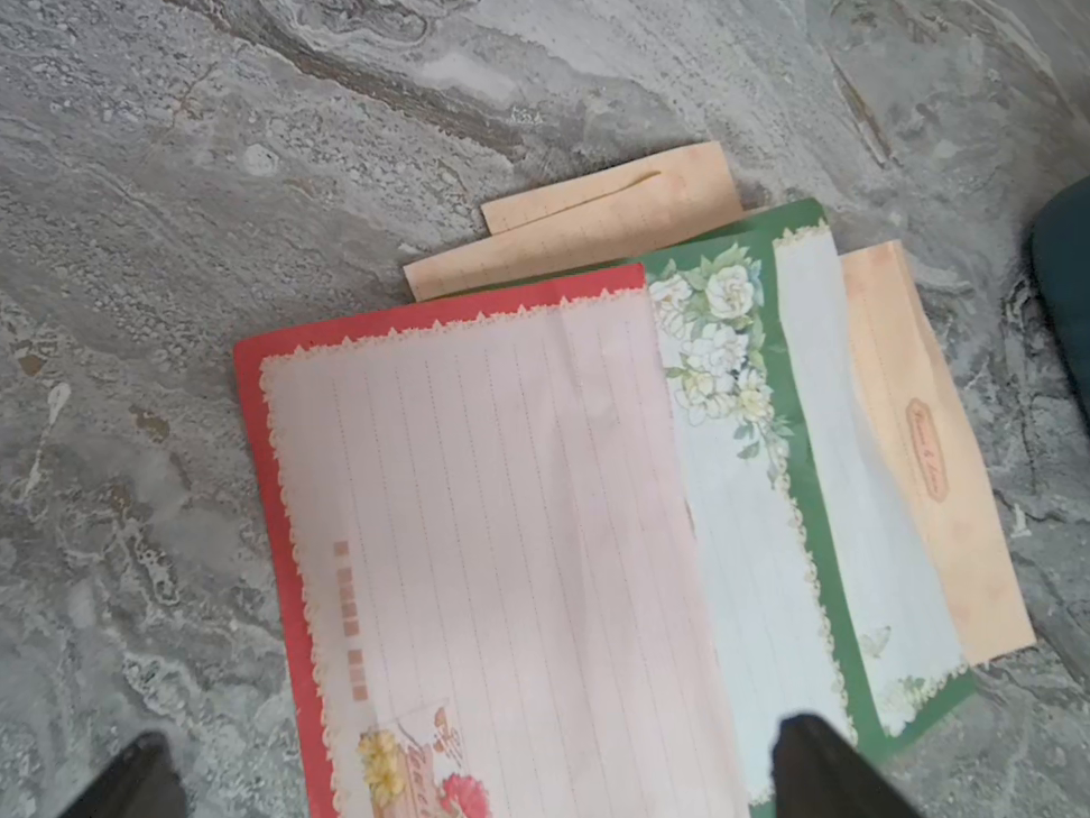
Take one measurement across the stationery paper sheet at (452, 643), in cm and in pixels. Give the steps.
True span ≈ 12.1 cm
Edges: (292, 674), (703, 596)
Apparent span = sqrt((703 - 292)^2 + (674 - 596)^2) = 418 px
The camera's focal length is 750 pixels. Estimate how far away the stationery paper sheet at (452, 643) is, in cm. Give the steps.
Distance = focal length * true span / apparent span = 750 * 12.1 / 418 = 21.7 cm
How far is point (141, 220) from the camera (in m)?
0.22
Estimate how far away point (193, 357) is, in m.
0.21
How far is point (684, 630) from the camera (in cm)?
22.5
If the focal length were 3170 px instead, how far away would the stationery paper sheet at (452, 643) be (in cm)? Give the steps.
Distance = focal length * true span / apparent span = 3170 * 12.1 / 418 = 91.8 cm
